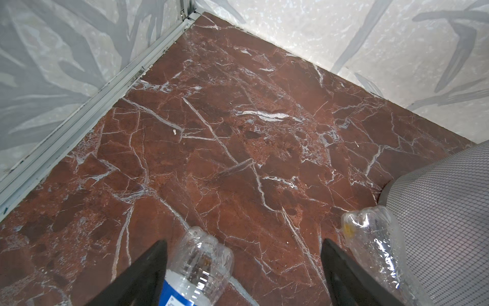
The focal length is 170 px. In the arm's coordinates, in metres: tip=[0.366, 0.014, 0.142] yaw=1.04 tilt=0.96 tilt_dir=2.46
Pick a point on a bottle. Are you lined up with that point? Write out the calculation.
Bottle: pixel (199, 270)
Where the gripper would land if lowered vertically: (223, 250)
Error right in the image ~ -0.021 m
Error up in the image ~ -0.015 m
Image right, in the arm's axes = (cos(yaw), sin(yaw)) = (cos(1.04), sin(1.04)) = (0.506, 0.862)
Image up, in the arm's axes = (-sin(yaw), cos(yaw)) = (-0.862, 0.506)
Move = error right * image right + error up * image up = -0.021 * (0.506, 0.862) + (-0.015) * (-0.862, 0.506) = (0.002, -0.026) m
Target = tip + move = (0.366, 0.014) + (0.002, -0.026) = (0.368, -0.012) m
Length of the move = sqrt(0.002**2 + (-0.026)**2) = 0.026 m
Lined up (within 0.02 m)? 0.026 >= 0.02, so no
